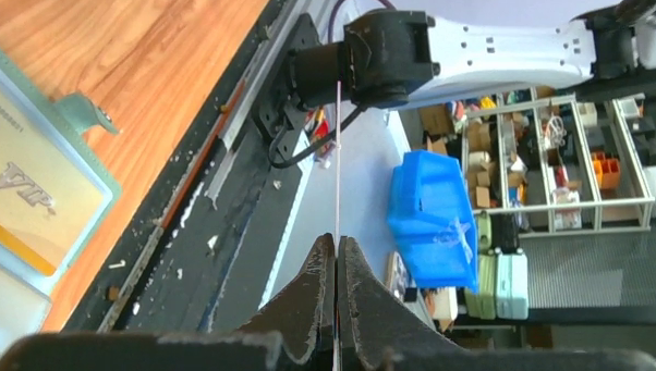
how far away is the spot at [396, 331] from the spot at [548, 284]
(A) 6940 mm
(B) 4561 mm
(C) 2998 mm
B
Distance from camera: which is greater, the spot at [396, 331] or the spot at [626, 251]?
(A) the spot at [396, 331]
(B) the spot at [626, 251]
B
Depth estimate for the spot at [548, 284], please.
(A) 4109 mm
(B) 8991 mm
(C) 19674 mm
A
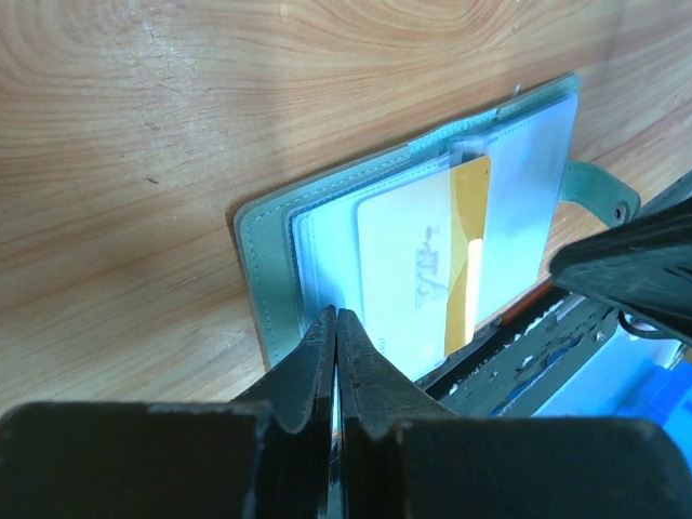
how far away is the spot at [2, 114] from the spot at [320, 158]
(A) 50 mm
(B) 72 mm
B
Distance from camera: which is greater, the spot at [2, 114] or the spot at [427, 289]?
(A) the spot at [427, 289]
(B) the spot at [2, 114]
A
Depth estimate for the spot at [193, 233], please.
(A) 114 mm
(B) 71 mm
A
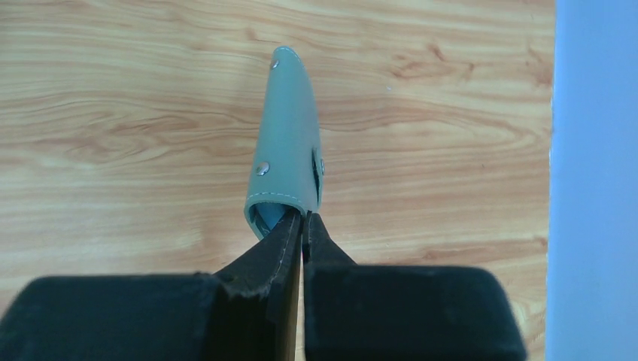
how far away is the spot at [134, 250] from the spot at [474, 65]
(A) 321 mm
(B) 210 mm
A
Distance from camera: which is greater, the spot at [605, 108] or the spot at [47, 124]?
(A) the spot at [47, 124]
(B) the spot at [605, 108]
B
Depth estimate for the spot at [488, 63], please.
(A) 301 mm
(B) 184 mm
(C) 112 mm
A
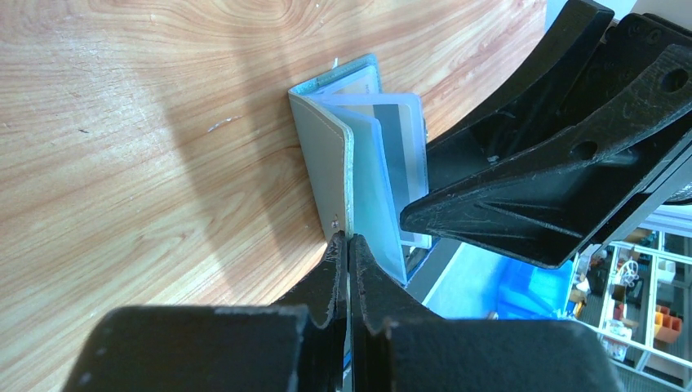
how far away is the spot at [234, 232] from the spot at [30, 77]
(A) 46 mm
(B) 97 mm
B
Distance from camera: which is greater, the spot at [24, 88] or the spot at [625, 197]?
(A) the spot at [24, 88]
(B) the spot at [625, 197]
B
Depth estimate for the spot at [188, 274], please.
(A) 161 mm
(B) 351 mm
A
